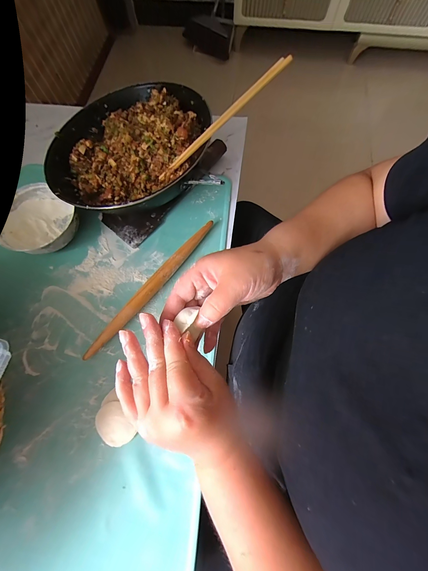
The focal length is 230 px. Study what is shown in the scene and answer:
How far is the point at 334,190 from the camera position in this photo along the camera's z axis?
28.1 cm

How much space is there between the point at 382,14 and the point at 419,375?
208.0 centimetres

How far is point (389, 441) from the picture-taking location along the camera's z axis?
0.132 meters

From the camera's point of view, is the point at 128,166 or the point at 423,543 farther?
the point at 128,166

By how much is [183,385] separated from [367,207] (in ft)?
0.915

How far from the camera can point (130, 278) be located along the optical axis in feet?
1.414

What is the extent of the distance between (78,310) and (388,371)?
447 mm

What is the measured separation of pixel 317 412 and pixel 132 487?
324 millimetres

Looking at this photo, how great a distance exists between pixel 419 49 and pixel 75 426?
240.2 centimetres

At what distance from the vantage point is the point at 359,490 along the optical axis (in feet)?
0.434

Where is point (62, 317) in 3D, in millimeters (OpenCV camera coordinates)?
(-274, 58, 411)

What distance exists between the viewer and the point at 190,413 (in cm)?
16.2

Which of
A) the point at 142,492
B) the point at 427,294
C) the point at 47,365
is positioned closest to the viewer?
the point at 427,294

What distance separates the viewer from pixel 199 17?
156.4 cm

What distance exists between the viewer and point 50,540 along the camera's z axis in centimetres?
31.4

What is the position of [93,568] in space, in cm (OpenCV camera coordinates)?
(-16.1, 37.6, 30.2)

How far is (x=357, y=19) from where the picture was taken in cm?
130.0

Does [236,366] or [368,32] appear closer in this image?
[236,366]

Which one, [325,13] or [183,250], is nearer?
[183,250]

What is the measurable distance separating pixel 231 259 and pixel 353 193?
18.5 cm

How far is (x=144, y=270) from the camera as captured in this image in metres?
0.436

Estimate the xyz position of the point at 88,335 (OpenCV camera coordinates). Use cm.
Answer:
(-22.0, 8.8, 39.9)

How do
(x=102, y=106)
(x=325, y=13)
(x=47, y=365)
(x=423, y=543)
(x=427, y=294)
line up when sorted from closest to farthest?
1. (x=423, y=543)
2. (x=427, y=294)
3. (x=47, y=365)
4. (x=102, y=106)
5. (x=325, y=13)
